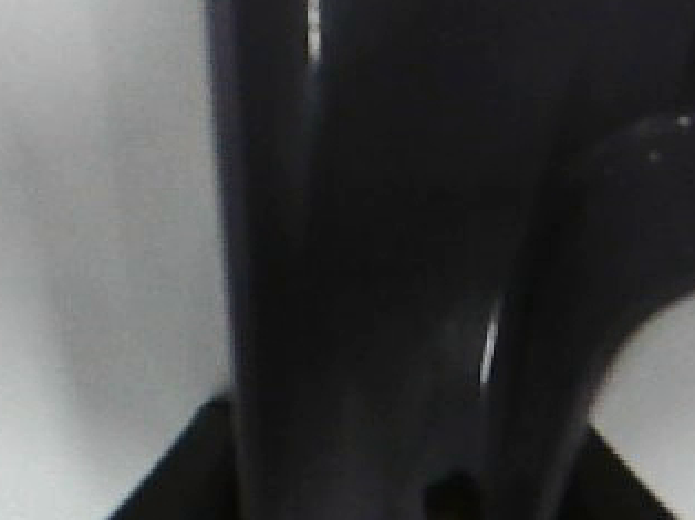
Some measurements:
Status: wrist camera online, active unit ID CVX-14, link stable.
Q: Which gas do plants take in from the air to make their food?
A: Carbon dioxide
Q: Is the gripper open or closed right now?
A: Hard to tell; its tips are mostly hidden
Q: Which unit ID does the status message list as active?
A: The active unit ID is CVX-14.
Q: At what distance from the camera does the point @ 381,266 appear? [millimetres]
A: 111 millimetres
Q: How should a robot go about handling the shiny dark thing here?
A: Grip it gently but securely and move slowly, since its smooth surface could be slippery.
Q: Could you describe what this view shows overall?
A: A glossy, very dark object fills most of the frame, with a curved part branching off toward the right and a few bright reflections on its surface. Behind it is a plain pale grey background, and dark angled shapes, probably the gripper's fingers, show at the bottom. The picture is quite blurry.
